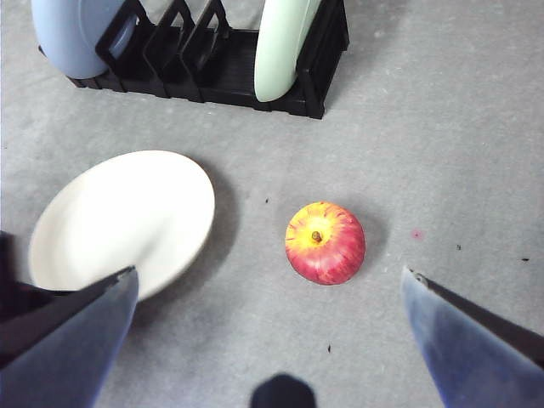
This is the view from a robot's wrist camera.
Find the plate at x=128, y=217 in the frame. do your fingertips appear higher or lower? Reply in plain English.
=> The fingertips are lower in the frame.
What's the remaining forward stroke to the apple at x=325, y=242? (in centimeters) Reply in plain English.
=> Looking down the gripper's axis, the fingertips are behind the apple at x=325, y=242 by 17.5 cm.
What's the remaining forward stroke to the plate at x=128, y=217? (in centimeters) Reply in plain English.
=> Looking down the gripper's axis, the fingertips are behind the plate at x=128, y=217 by 31.0 cm.
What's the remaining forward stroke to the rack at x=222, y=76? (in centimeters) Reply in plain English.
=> Looking down the gripper's axis, the fingertips are behind the rack at x=222, y=76 by 42.3 cm.
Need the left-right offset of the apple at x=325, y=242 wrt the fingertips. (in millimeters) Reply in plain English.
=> The left/right displacement of the apple at x=325, y=242 relative to the tool tip is 40 mm right.
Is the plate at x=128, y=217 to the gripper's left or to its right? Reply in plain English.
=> The side of the gripper that the plate at x=128, y=217 is on is the left.
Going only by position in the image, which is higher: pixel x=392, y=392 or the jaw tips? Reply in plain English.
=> In the image, the jaw tips appear higher than pixel x=392, y=392.
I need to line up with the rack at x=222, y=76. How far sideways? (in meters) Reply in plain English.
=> The TCP must translate sideways to align with the rack at x=222, y=76, by 0.074 m left.
